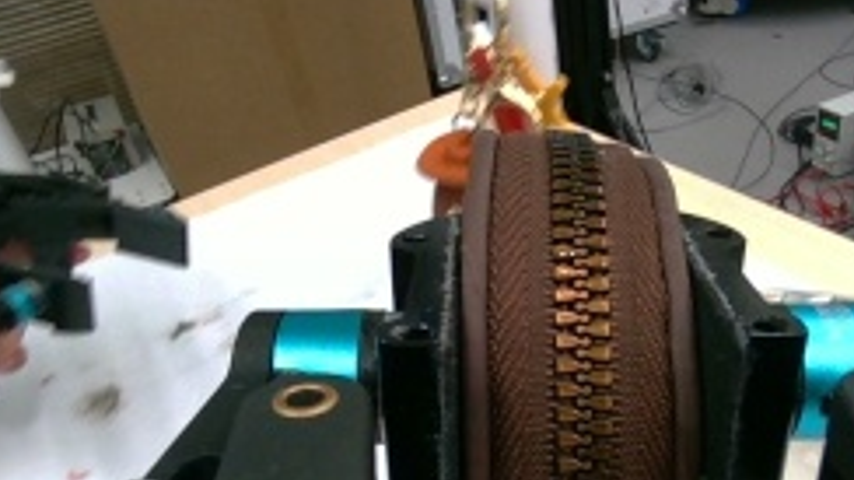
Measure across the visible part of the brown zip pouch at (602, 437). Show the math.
Real span ≈ 2.7 cm
Endpoints: (467, 437), (694, 437)
Span in the image = 694 - 467 = 227 px
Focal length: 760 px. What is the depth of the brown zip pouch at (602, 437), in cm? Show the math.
Distance from the camera = focal length * real span / span in the image = 760 * 2.7 / 227 = 9.0 cm
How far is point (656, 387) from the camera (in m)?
0.091
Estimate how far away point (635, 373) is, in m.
0.091
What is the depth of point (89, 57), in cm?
191.7
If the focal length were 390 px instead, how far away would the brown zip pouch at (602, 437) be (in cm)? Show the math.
Distance from the camera = focal length * real span / span in the image = 390 * 2.7 / 227 = 4.6 cm
